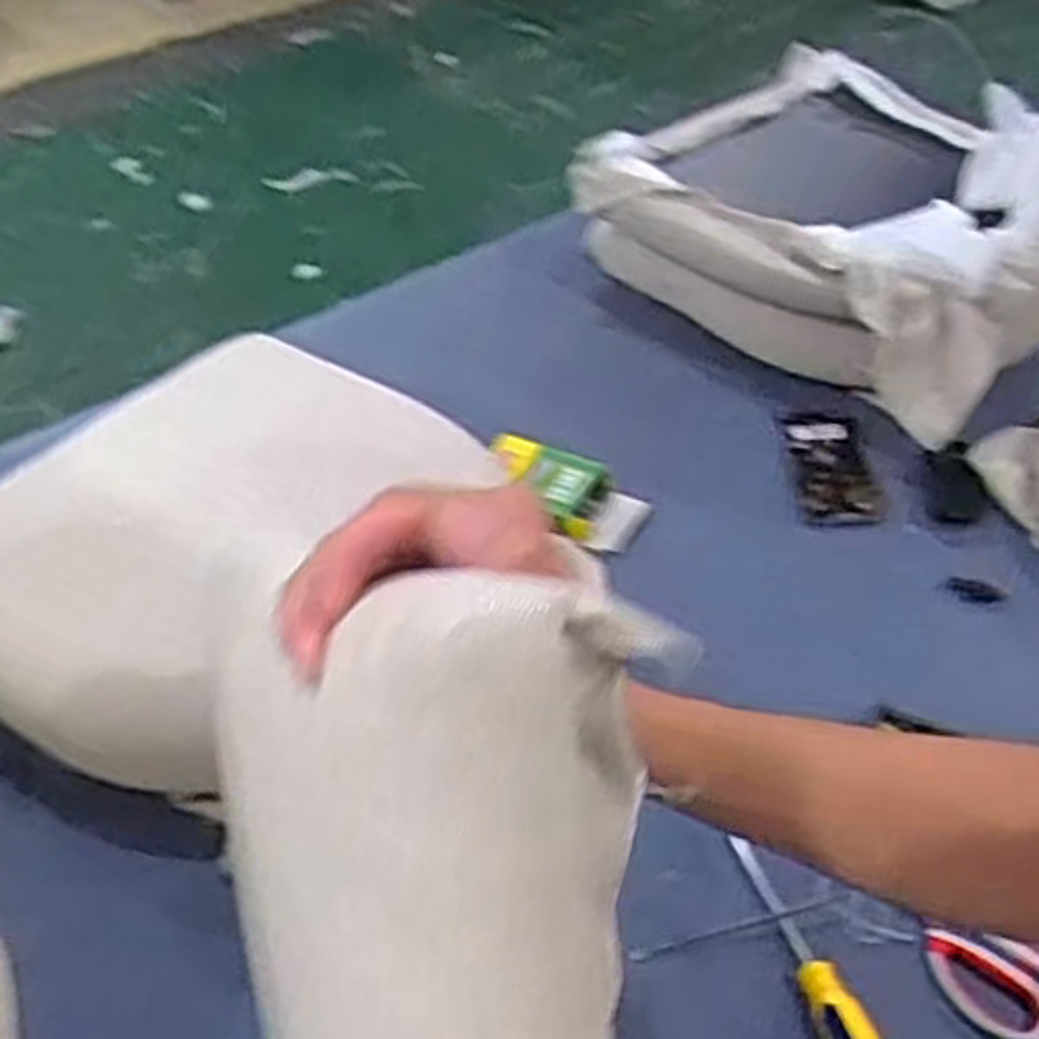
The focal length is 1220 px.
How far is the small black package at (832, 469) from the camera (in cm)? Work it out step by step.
Edge pixels: (820, 412), (846, 526)
True size ≈ 11.1 cm
Size in pixels = √((846 - 820)² + (526 - 412)²) = 117 px
Distance = focal length · true size / size in pixels = 1220 · 11.1 / 117 = 115.7 cm
